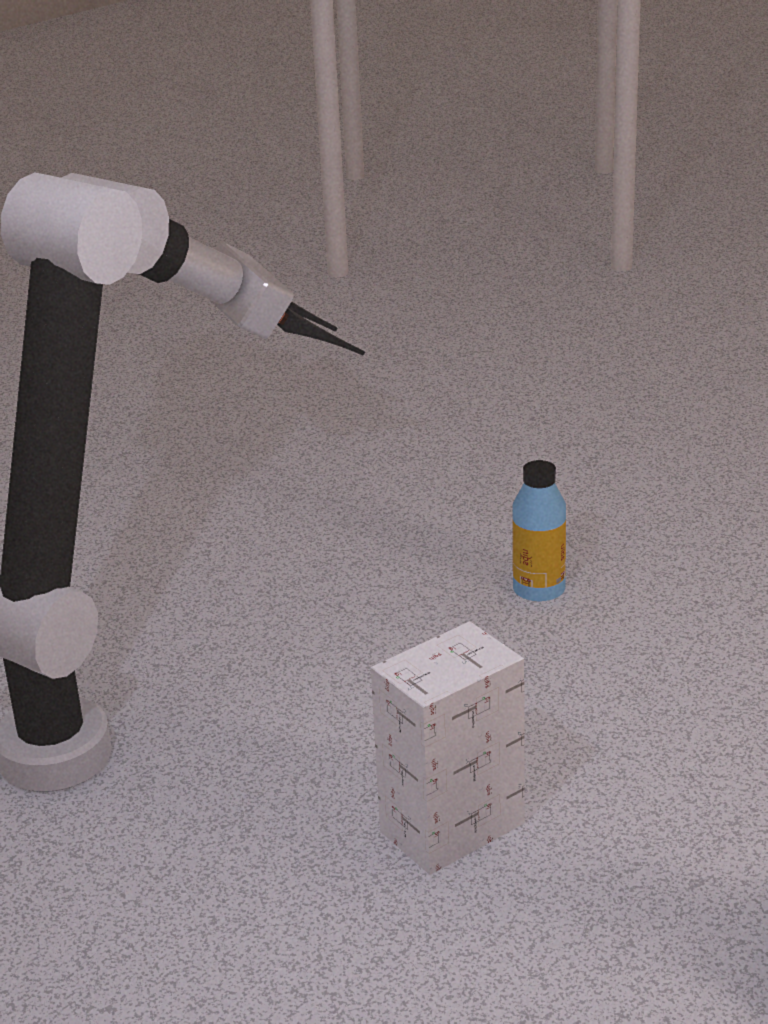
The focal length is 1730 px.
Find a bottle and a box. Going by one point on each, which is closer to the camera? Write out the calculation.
Bottle: at (539, 534), depth: about 159.5 cm
Box: at (449, 745), depth: about 126.9 cm
Compare the depths: 126.9 < 159.5
Answer: box
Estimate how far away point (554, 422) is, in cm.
194.1
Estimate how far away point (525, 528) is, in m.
1.60
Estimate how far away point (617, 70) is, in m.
2.17
